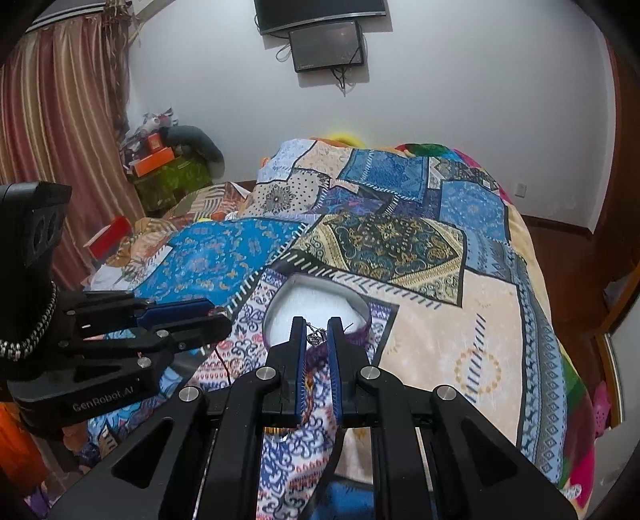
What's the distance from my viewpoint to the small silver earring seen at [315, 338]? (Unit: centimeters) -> That's 20.4 centimeters.
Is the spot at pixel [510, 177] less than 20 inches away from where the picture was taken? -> nope
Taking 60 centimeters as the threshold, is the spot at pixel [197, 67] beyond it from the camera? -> yep
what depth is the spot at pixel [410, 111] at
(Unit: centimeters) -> The depth is 111.4 centimeters.
